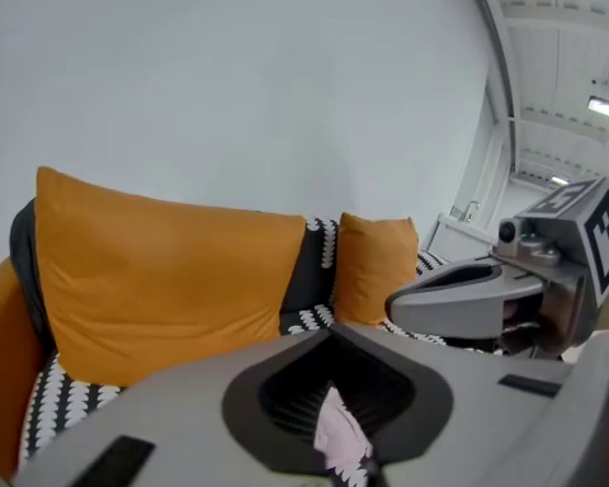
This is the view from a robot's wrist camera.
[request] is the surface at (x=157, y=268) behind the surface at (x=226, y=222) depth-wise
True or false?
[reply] false
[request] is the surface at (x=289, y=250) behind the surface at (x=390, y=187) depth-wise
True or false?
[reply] false
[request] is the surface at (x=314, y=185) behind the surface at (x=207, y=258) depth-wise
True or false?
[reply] true
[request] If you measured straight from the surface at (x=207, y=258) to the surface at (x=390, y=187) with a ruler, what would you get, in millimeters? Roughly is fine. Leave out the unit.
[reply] 817
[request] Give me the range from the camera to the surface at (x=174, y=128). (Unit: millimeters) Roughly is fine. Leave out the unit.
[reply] 357
